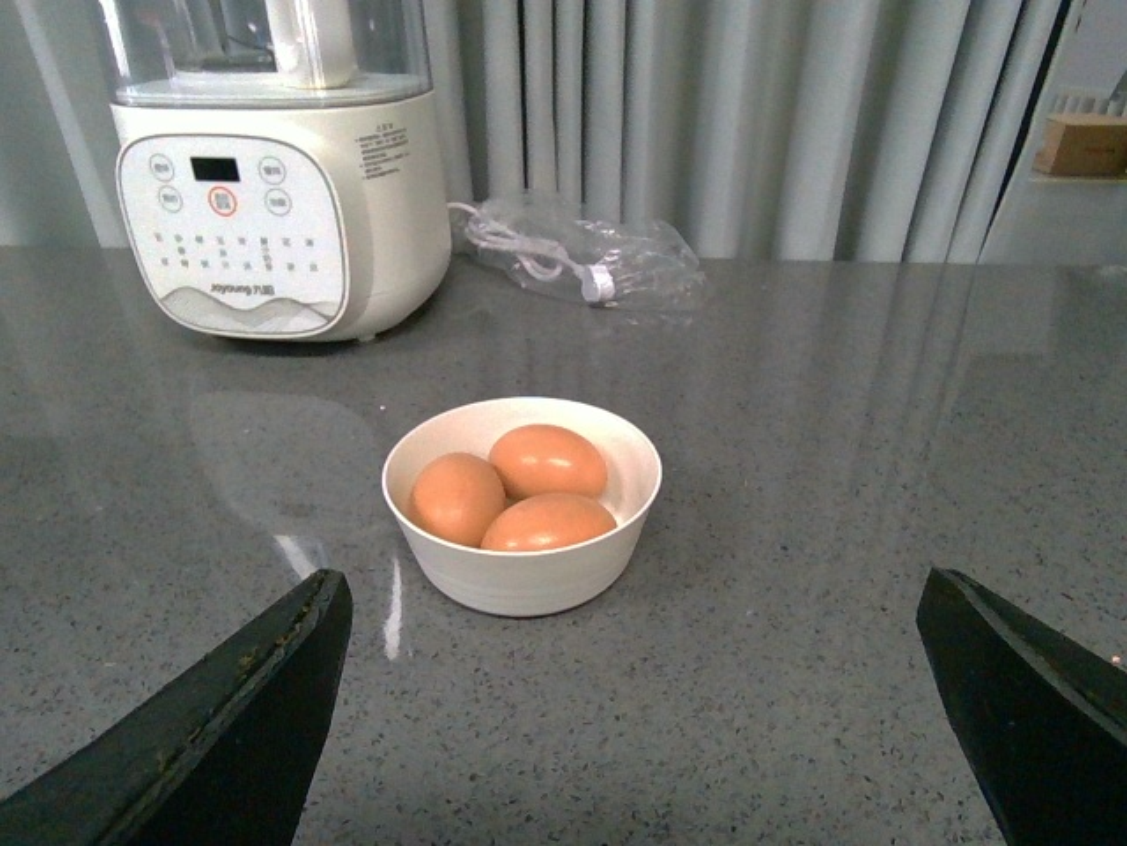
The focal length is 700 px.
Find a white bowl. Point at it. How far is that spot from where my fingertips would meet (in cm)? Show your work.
Where the fingertips would meet: at (619, 589), depth ~ 10.0 cm
White bowl: at (553, 580), depth ~ 26.8 cm
Ahead = object depth - fingertip depth = 26.8 - 10.0 = 16.8 cm
Right of the fingertips ~ -1.2 cm
Down from the fingertips ~ 3.4 cm
Straight-line distance = sqrt(ahead**2 + right**2 + down**2) = sqrt(16.8**2 + (-1.2)**2 + 3.4**2) = 17.2 cm
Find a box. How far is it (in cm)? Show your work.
Position in the image: (1085, 145)
Opposite edges: (1080, 113), (1080, 175)
Span in pixels = 175 - 113 = 62 px
True span ~ 6.0 cm
Depth = focal length * true span / span in pixels = 700 * 6.0 / 62 = 67.7 cm
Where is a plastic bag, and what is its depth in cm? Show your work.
Position in the image: (566, 256)
Opposite edges: (565, 298), (584, 221)
Span in pixels = sqrt((584 - 565)**2 + (298 - 221)**2) = 79 px
True span ~ 7.3 cm
Depth = focal length * true span / span in pixels = 700 * 7.3 / 79 = 64.7 cm
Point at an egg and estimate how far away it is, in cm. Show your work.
Position in the image: (546, 520)
Opposite edges: (493, 522), (615, 522)
Span in pixels = 615 - 493 = 122 px
True span ~ 4.9 cm
Depth = focal length * true span / span in pixels = 700 * 4.9 / 122 = 28.1 cm
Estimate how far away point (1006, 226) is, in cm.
69.0
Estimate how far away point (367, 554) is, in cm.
32.1
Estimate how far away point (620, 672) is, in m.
0.264
